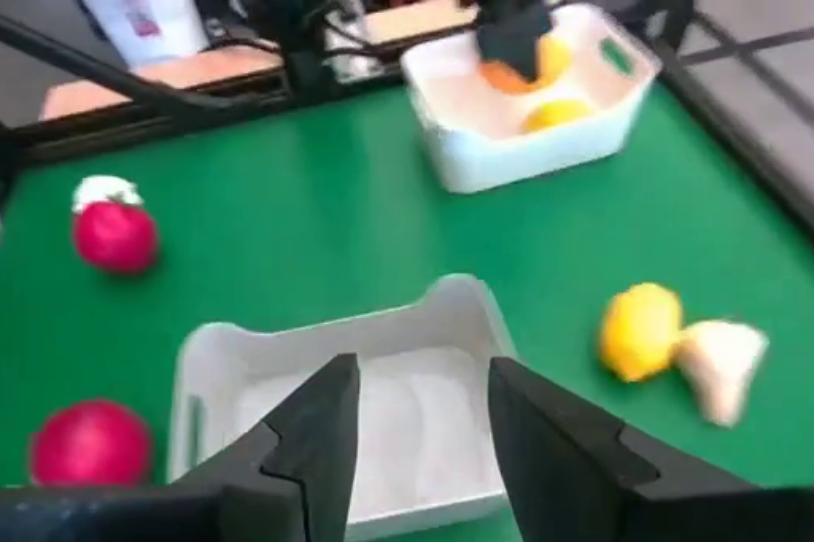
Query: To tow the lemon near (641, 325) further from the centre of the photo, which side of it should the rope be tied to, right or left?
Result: right
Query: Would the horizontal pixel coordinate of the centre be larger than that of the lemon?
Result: no
